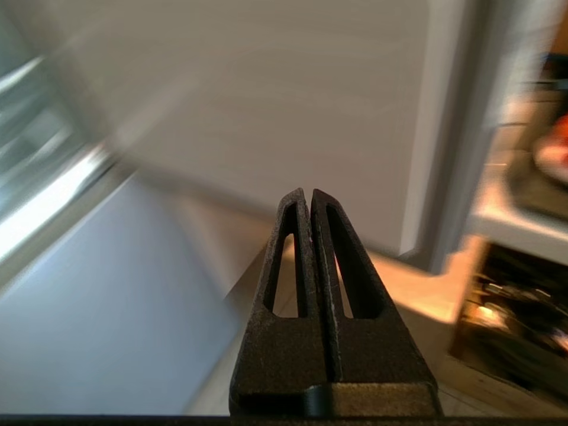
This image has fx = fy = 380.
Which one is more distant from the lens: the white plate near column 553, row 161 or the shelf near column 541, row 320?
shelf
Which object has the greater depth, the surface at column 339, row 124 or the surface at column 12, row 257?
surface at column 12, row 257
Camera-to-surface at column 142, row 287 range (mm)?
830
So how far away from us is the surface at column 78, row 260 in this picture (mm)?
674
How far off is the surface at column 167, row 31 from whoever took this picture (mm)?
358
Along the viewing direction, how far away is the surface at column 204, row 19 (mm)?
327
how far between the surface at column 78, row 260 and the shelf near column 541, row 320
(Unit: mm)
1262
From this vantage point, how far off is the surface at column 508, row 21 (mm)?
239
